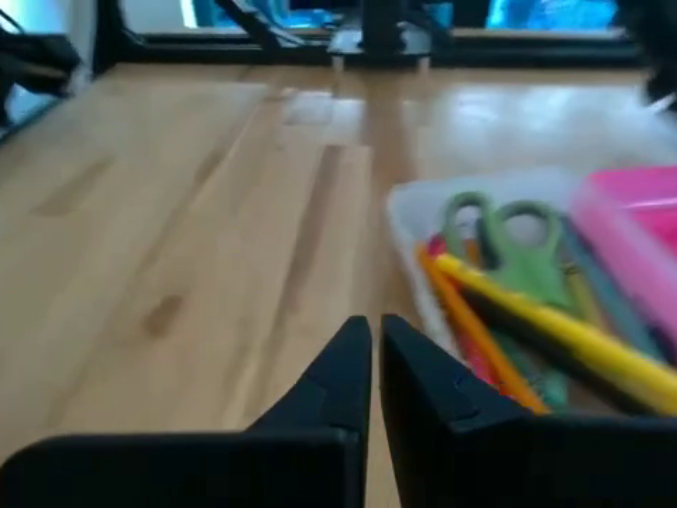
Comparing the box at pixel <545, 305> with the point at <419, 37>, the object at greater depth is the point at <419, 37>.
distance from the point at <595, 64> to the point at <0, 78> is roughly 25.9 in
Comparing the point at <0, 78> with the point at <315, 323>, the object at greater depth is the point at <0, 78>.
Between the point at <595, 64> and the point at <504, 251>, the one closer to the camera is the point at <504, 251>.
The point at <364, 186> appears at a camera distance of 14.8 in.
